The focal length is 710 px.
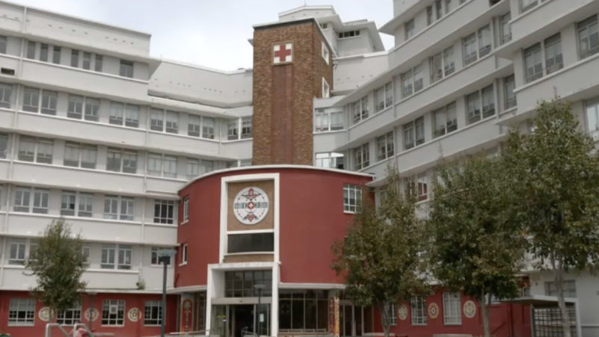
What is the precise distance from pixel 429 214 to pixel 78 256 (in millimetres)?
23712

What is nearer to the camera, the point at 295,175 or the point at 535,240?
the point at 535,240

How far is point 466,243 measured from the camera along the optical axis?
2660cm

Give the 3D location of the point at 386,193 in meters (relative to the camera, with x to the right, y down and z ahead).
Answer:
(4.33, 1.22, 35.19)

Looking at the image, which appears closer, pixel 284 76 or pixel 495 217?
pixel 495 217

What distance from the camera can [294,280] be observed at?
4259 cm

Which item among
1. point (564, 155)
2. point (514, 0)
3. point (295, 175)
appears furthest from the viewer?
point (295, 175)

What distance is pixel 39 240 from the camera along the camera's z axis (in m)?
44.1

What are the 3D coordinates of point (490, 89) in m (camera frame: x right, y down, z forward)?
(10.03, -4.15, 37.16)

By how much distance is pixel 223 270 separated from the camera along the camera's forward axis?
4435 centimetres

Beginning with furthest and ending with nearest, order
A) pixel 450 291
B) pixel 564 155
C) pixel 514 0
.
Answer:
pixel 514 0 > pixel 450 291 > pixel 564 155

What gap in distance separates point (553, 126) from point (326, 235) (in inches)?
885

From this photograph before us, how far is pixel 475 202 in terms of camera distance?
26.9 metres

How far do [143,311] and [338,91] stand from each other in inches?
886

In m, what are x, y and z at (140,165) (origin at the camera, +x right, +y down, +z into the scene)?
(-11.47, -0.22, 51.35)

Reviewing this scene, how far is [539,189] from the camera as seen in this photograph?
72.6ft

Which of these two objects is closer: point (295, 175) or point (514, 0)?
point (514, 0)

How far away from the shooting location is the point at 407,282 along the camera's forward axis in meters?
31.6

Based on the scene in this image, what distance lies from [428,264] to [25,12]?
34.6 m

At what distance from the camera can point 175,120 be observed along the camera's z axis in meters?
53.2

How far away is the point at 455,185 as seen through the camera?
2778 cm

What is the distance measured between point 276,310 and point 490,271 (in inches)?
739

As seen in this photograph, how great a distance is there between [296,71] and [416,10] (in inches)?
430
